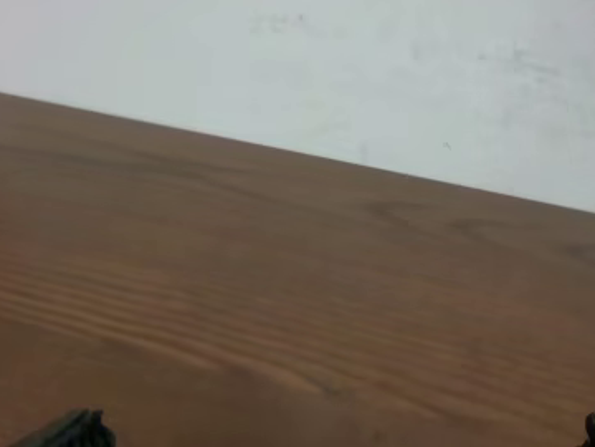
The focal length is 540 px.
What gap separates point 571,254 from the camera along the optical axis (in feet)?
1.621

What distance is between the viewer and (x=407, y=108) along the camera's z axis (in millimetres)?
580

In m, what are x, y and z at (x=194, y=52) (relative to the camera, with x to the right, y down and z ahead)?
(-0.110, -0.186, 0.613)

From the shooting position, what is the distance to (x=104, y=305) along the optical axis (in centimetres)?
37.0

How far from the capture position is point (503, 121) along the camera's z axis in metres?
0.560

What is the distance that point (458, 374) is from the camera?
0.339m

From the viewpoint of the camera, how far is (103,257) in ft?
1.368

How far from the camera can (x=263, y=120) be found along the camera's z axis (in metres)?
0.625

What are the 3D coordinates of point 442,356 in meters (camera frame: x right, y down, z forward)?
(0.098, 0.090, 0.352)

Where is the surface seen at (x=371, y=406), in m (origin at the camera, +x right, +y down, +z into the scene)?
(0.044, 0.108, 0.310)

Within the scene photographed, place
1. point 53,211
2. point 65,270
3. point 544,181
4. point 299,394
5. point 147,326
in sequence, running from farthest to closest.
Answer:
point 544,181 → point 53,211 → point 65,270 → point 147,326 → point 299,394

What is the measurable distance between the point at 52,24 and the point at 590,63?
57.9 cm

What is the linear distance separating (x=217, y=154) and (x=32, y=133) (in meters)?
0.190

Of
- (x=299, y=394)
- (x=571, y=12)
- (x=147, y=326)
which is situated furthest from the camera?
(x=571, y=12)

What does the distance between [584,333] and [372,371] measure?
18.0cm

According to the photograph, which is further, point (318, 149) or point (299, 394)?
point (318, 149)

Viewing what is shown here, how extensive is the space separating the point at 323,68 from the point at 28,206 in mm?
313

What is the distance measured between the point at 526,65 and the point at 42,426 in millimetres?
513

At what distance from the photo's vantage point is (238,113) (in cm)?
63.0

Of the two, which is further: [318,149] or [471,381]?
[318,149]

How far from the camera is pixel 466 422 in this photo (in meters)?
0.305

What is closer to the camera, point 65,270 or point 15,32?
point 65,270

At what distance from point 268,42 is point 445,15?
186mm
